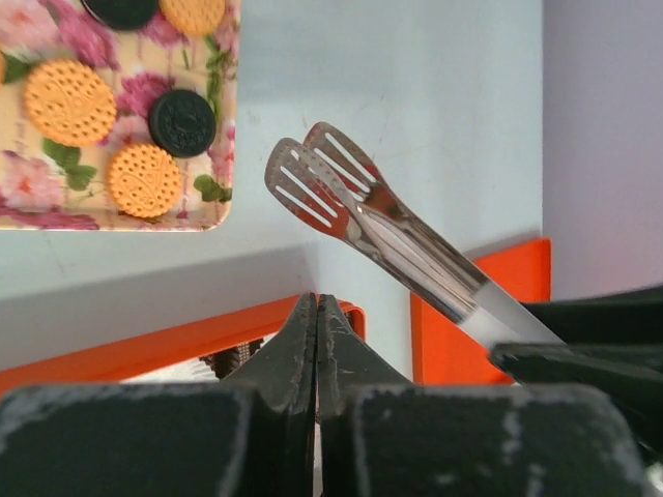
From this vantage point, how far off is pixel (155, 169)?
(A) 11 in (B) 19 in
A
Answer this for the image: pixel (632, 349) closer to the camera than pixel (607, 339)?
(A) Yes (B) No
A
How far is pixel (411, 239) away from pixel (223, 96)?
(A) 15 in (B) 7 in (C) 29 in
B
How far is pixel (411, 239) from where the picture was taken?
(A) 5 in (B) 14 in (C) 9 in (D) 23 in
C
Give me the depth of pixel (431, 340).
(A) 57 in (B) 34 in (C) 21 in
C
How far away does pixel (286, 90) sit from the point where this was shot?
(A) 14 in (B) 29 in (C) 7 in (D) 4 in
A
Estimate the camera's range to pixel (223, 96).
(A) 31 in (B) 13 in (C) 49 in (D) 20 in
B
